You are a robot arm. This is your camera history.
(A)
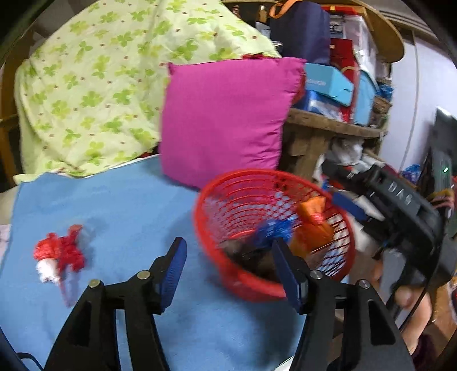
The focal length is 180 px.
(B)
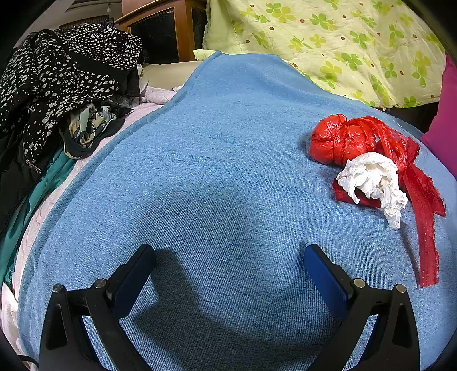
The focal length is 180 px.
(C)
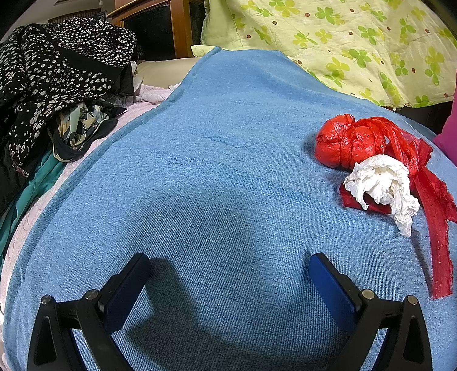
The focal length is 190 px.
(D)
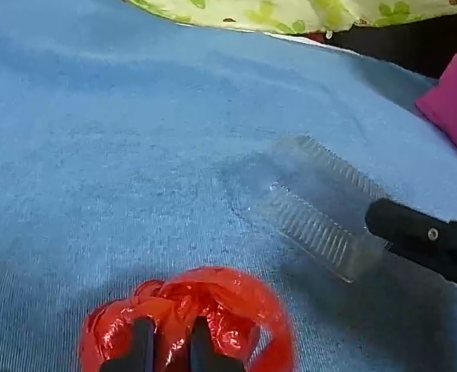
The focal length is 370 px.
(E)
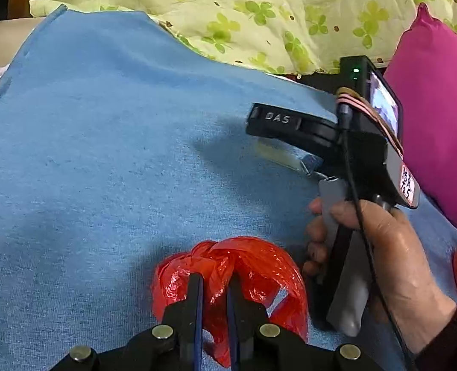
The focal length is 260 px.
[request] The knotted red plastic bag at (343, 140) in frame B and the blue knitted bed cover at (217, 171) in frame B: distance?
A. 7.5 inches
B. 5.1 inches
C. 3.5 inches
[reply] B
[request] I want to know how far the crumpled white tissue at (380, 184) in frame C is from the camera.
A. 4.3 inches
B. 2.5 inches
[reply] A
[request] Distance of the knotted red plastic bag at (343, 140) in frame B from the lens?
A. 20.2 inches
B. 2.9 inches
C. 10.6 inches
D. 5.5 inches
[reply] D
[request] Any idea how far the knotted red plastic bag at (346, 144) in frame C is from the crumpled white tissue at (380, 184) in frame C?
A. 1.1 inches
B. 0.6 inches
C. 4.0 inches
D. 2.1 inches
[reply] D
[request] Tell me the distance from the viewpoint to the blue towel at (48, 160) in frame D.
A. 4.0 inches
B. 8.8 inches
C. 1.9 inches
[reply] B
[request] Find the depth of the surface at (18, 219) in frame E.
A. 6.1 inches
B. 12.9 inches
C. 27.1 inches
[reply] A
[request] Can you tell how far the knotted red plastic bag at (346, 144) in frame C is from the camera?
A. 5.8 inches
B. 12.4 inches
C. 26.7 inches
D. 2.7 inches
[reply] A
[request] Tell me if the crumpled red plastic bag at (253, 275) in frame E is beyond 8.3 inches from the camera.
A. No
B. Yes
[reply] A
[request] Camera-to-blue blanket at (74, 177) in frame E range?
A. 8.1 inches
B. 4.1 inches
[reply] A
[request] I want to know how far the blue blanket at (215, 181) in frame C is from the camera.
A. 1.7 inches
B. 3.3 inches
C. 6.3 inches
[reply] C
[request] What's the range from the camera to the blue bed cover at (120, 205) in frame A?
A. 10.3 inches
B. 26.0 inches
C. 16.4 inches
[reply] C
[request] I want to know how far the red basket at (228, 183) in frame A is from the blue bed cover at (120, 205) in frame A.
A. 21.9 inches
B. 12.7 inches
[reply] B
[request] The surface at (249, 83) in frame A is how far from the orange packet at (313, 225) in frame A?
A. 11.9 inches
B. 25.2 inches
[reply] A
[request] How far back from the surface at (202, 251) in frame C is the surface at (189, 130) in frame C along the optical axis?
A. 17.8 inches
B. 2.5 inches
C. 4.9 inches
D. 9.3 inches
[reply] C
